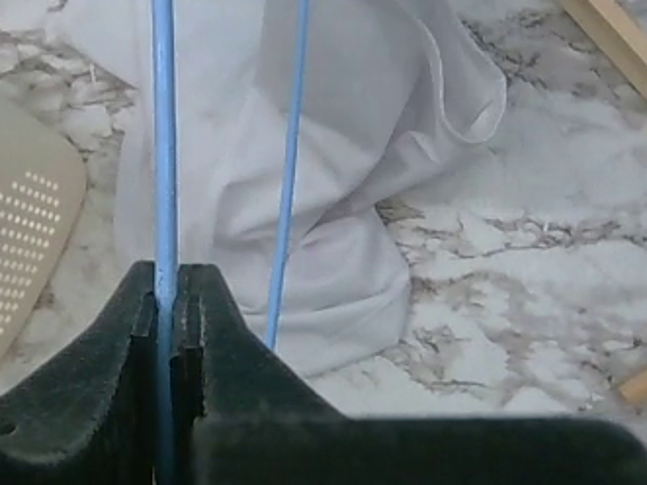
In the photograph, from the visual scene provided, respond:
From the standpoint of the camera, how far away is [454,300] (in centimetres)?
53.9

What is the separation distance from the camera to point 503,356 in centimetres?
52.9

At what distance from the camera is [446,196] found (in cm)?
55.1

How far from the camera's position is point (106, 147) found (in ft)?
1.954

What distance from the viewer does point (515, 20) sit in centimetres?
56.3

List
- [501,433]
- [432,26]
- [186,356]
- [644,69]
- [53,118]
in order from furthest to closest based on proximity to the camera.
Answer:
[53,118] → [644,69] → [432,26] → [186,356] → [501,433]

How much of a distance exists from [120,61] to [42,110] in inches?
3.08

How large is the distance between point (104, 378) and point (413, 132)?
42.6cm

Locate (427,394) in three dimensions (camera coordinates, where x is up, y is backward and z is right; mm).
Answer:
(-99, -532, 66)

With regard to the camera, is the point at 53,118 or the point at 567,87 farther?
the point at 53,118

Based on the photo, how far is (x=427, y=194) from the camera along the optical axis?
1.814ft

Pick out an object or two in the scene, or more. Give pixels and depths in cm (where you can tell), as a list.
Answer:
- hanger (165, 0)
- wooden rail (597, 40): 54.2 cm
- white t-shirt (362, 40): 41.8 cm

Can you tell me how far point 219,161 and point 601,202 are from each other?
25.2 centimetres

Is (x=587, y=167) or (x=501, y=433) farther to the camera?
(x=587, y=167)

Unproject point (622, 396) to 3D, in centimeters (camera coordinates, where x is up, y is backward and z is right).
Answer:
(-9.4, -51.5, 18.3)

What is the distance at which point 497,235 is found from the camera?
0.542 m

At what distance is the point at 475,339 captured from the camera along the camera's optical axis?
534 millimetres

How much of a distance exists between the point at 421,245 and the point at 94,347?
46.1 cm
